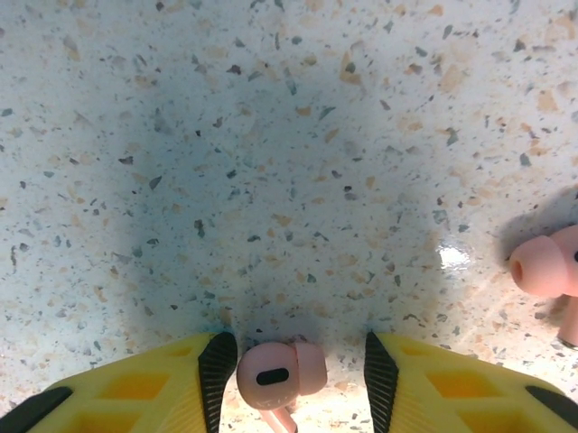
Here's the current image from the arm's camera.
1. How far laterally do the gripper fingers have to travel to be aligned with the coral-pink earbud at x=275, y=374?
Approximately 0.5 cm left.
2. What's the camera's distance to the coral-pink earbud at x=275, y=374?
Looks like 8.3 cm.
